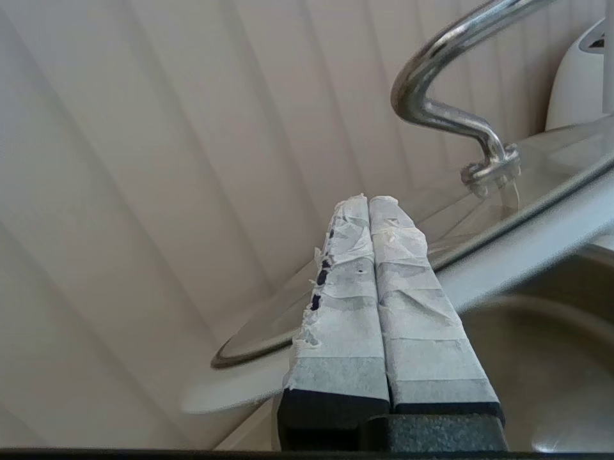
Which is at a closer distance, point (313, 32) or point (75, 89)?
point (75, 89)

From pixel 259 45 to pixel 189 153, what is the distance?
11.0 cm

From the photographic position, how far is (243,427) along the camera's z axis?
0.423m

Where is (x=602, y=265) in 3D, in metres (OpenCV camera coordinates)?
(0.239, 0.029, 0.317)

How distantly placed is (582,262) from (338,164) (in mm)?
245

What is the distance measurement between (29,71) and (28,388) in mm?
220

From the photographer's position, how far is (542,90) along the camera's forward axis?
2.026ft

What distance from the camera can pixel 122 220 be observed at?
32.3 centimetres

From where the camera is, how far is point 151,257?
1.127 ft

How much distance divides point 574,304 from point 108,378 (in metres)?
0.402

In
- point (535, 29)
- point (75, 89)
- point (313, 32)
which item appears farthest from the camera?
point (535, 29)

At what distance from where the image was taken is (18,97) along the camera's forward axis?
26.9cm

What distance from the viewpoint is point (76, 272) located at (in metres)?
0.312

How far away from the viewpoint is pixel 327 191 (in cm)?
43.8

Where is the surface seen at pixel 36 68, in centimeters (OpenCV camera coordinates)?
(-17.0, -10.2, 27.1)

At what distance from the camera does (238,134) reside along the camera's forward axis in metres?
0.363

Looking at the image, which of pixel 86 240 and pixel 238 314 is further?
pixel 238 314

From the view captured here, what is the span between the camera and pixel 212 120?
1.136 ft

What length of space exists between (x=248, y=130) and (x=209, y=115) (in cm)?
3.8

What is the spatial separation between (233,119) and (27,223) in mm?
169

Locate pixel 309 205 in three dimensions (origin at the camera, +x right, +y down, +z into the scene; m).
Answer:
(0.004, -0.025, 0.430)

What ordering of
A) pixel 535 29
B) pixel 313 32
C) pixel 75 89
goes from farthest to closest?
pixel 535 29 > pixel 313 32 > pixel 75 89

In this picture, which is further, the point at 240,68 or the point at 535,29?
the point at 535,29
